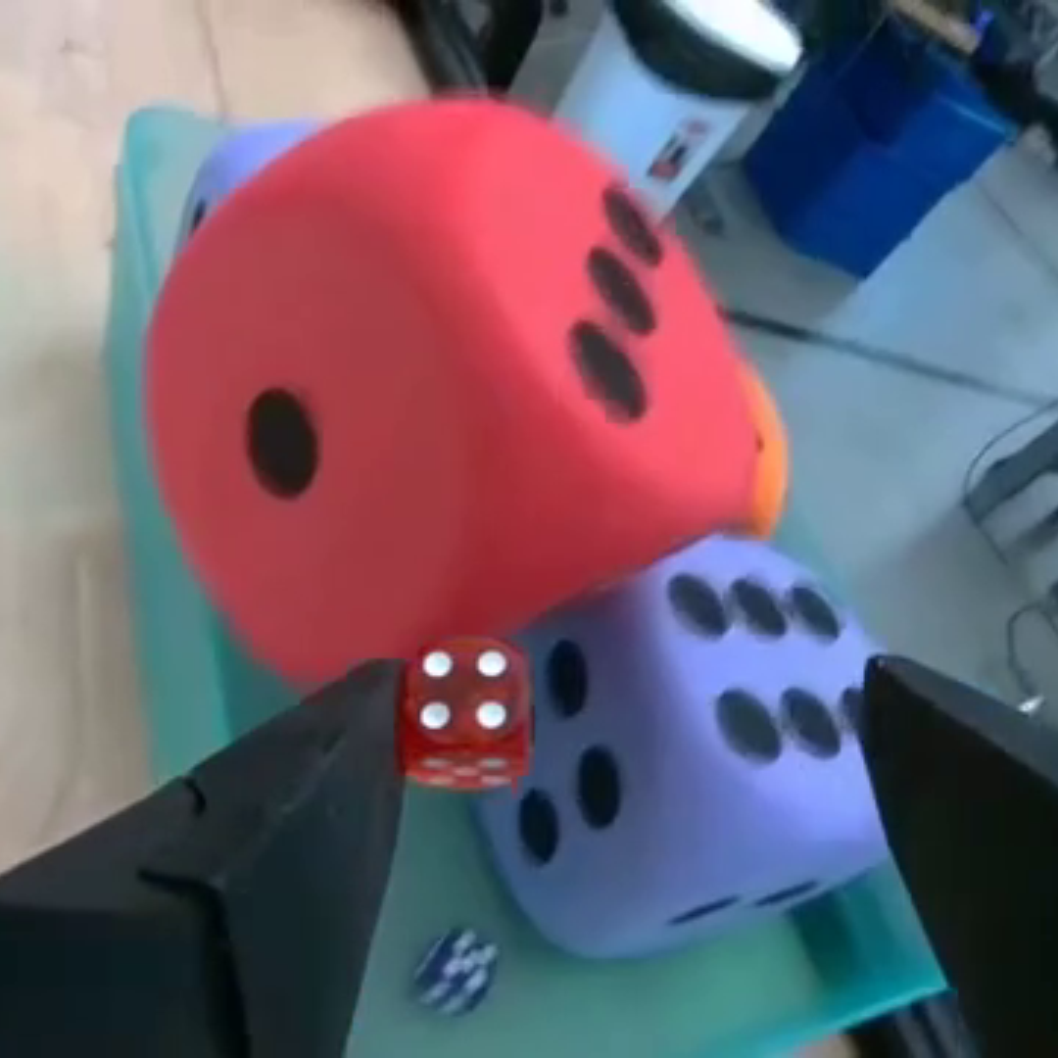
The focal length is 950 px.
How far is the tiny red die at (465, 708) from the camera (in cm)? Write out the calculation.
Physical size ~ 1.7 cm
Opposite edges: (465, 639), (465, 789)
Size in the image = 789 - 639 = 150 px
Distance = focal length * physical size / size in the image = 950 * 1.7 / 150 = 10.8 cm
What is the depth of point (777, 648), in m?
0.217
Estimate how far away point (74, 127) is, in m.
0.341
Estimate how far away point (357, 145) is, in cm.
13.8
